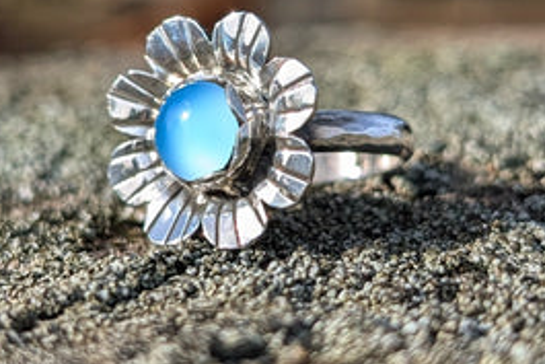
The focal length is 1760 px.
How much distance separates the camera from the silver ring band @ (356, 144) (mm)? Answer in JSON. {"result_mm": 150}
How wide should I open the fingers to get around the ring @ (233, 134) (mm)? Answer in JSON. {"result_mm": 20}
